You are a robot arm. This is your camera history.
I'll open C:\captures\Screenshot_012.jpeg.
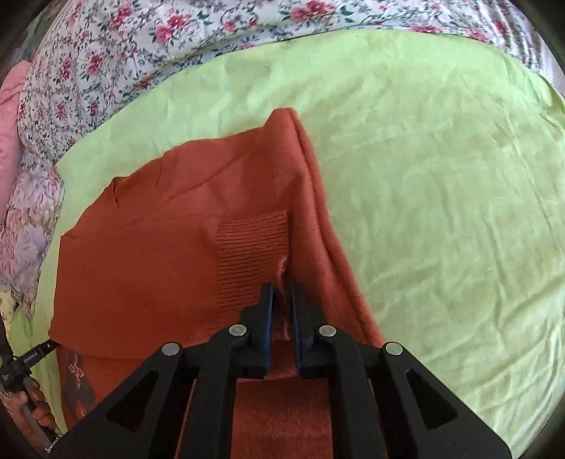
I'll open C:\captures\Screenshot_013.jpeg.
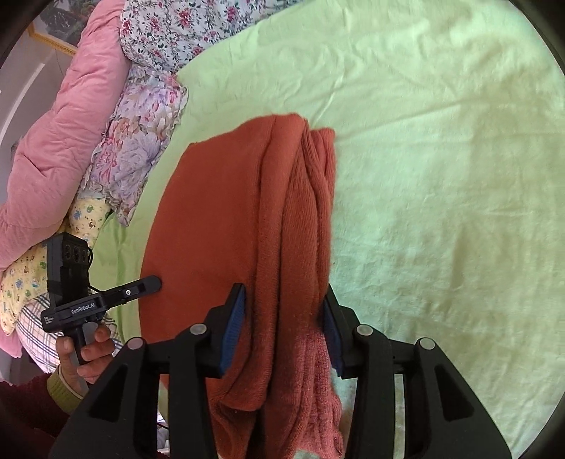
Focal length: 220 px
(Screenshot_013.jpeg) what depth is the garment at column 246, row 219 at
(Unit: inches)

5.3 inches

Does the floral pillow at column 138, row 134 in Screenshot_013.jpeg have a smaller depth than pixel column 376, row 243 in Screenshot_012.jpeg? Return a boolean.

false

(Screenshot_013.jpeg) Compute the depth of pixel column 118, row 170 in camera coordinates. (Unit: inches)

17.3 inches

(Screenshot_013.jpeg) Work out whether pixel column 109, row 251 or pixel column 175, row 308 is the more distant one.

pixel column 109, row 251

